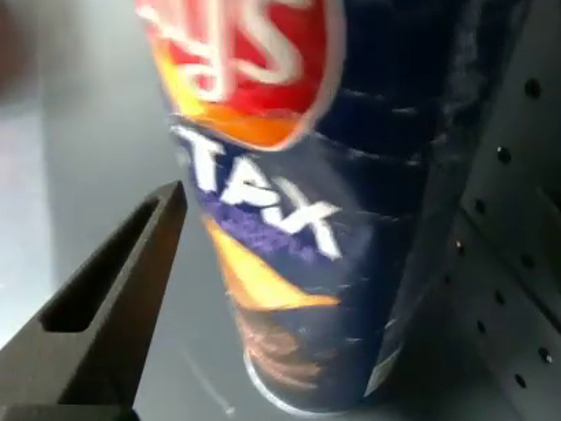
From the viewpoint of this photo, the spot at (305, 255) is 10 centimeters away.
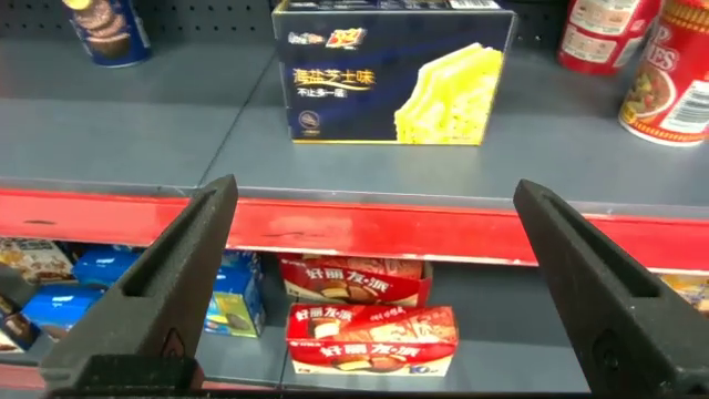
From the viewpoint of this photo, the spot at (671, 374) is 6 centimeters away.
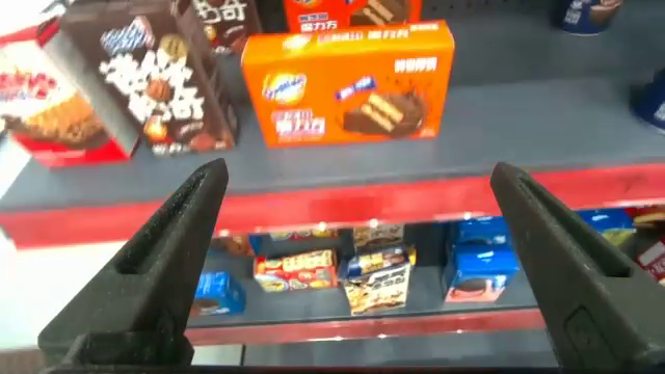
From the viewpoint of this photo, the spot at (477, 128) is 35 centimeters away.
